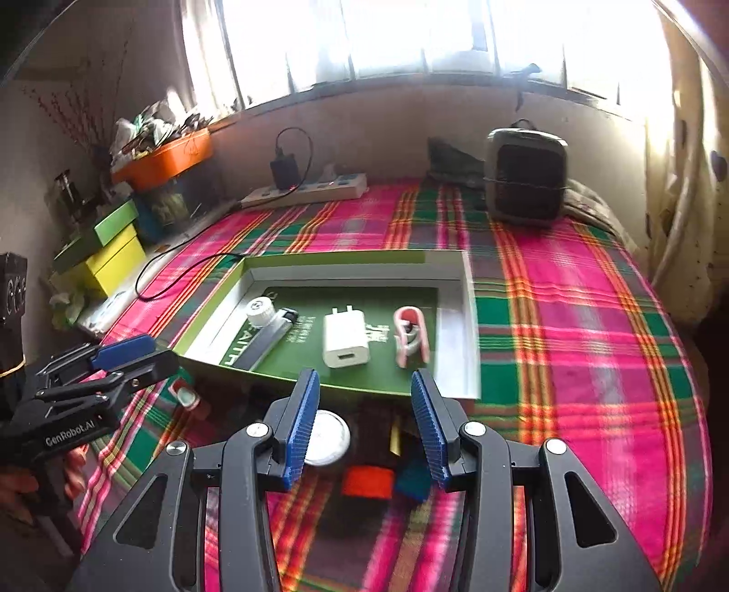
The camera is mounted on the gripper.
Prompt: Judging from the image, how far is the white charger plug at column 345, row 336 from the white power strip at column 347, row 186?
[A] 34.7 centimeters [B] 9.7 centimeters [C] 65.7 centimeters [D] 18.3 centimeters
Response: A

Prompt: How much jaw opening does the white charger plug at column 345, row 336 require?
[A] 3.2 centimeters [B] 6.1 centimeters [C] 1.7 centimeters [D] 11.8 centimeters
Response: A

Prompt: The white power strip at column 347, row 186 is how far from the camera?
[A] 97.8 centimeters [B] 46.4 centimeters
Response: B

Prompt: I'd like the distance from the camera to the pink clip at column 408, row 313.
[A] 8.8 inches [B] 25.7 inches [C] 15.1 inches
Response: A

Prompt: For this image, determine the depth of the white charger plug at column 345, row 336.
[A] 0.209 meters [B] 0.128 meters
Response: A

